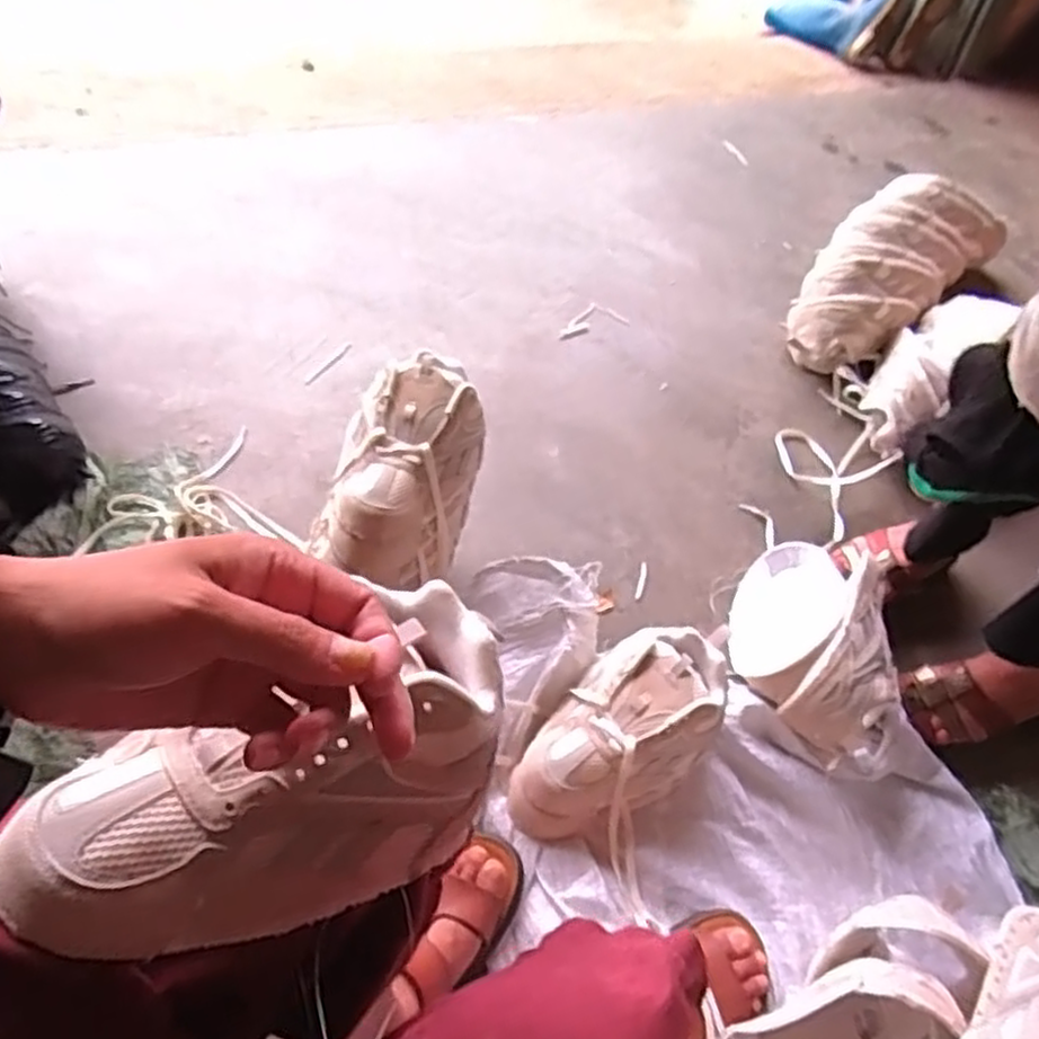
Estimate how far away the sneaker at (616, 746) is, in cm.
84.0
